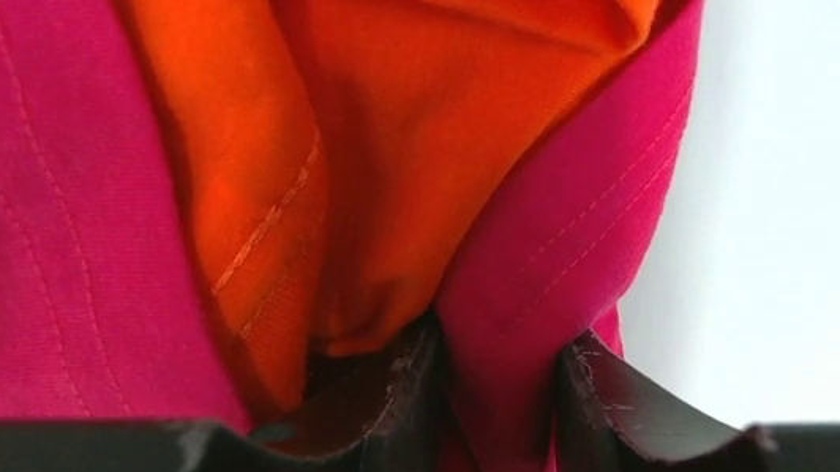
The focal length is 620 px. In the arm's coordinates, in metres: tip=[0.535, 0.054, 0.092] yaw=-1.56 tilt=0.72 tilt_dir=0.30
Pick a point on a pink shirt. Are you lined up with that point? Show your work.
Pink shirt: at (547, 272)
Where the gripper would land if it went straight down: (550, 254)
Error right in the image ≈ 0.019 m
Error up in the image ≈ 0.021 m (measured parallel to the ground, though from here the point appears below the landing spot)
Image right, in the arm's axes = (cos(yaw), sin(yaw)) = (cos(-1.56), sin(-1.56)) = (0.011, -1.000)
Image up, in the arm's axes = (-sin(yaw), cos(yaw)) = (1.000, 0.011)
Move = error right × image right + error up × image up = 0.019 × (0.011, -1.000) + 0.021 × (1.000, 0.011) = (0.021, -0.019) m
New position = tip + move = (0.535, 0.054) + (0.021, -0.019) = (0.556, 0.035) m
Length of the move = √(0.021² + (-0.019)²) = 0.028 m
Lined up (within 0.02 m)? 0.028 ≥ 0.02, so no
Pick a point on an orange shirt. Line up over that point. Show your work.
Orange shirt: at (389, 98)
Where the gripper would land if it went straight down: (550, 254)
Error right in the image ≈ -0.006 m
Error up in the image ≈ 0.050 m
Image right, in the arm's axes = (cos(yaw), sin(yaw)) = (cos(-1.56), sin(-1.56)) = (0.011, -1.000)
Image up, in the arm's axes = (-sin(yaw), cos(yaw)) = (1.000, 0.011)
Move = error right × image right + error up × image up = -0.006 × (0.011, -1.000) + 0.050 × (1.000, 0.011) = (0.050, 0.007) m
New position = tip + move = (0.535, 0.054) + (0.050, 0.007) = (0.585, 0.061) m
Length of the move = √(0.050² + 0.007²) = 0.050 m
Lined up before moving (within 0.02 m)? 0.050 ≥ 0.02, so no
